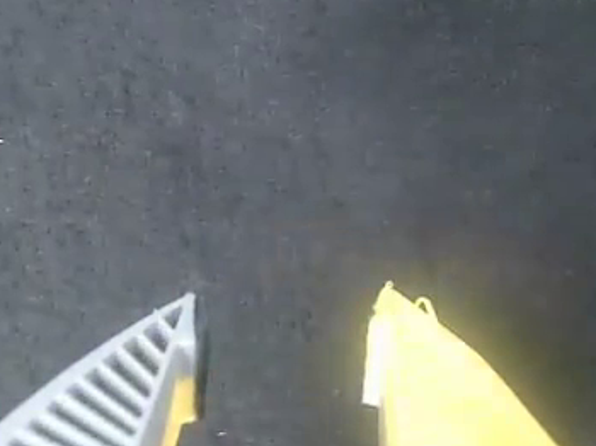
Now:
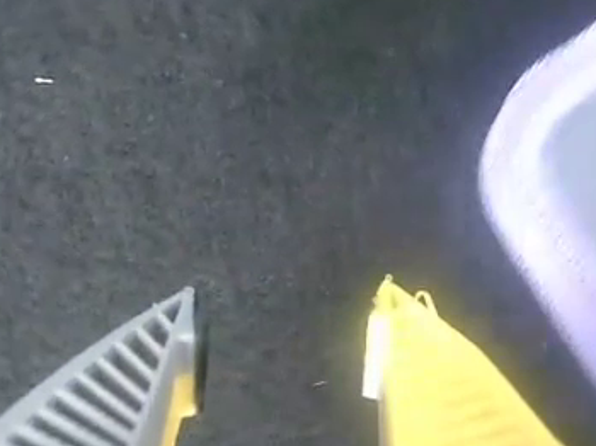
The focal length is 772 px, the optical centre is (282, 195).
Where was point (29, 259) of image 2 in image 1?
out of view
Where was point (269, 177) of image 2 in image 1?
[187, 237]
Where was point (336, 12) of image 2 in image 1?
[251, 101]
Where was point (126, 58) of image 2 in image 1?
[70, 126]
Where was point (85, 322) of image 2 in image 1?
[10, 359]
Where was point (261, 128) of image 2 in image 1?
[182, 193]
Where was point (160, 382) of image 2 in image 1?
on the gripper
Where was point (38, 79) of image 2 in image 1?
out of view
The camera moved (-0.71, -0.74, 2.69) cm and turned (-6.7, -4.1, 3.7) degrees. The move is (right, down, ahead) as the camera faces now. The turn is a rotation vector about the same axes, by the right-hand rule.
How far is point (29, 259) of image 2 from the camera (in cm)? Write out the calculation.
Match in image 1: out of view, so can't triangulate
Depth: about 17.4 cm
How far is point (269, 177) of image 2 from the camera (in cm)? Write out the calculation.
Match in image 1: (187, 237)
Lens distortion: small
Corrected for the turn = (187, 237) rotated by (6.7, 4.1, -3.7) degrees = (243, 151)
Disparity in x = 243 - 269 = -26 px
Pixels from centre = 243 - 282 = -39 px
Depth = (focal length * move right - pixels from centre * move ahead) / disparity = (772 * (-0.71) - (-39) * 2.69) / (-26) = (-548.12 - (-104.91)) / (-26) = -443.21 / (-26) = 17.0 cm
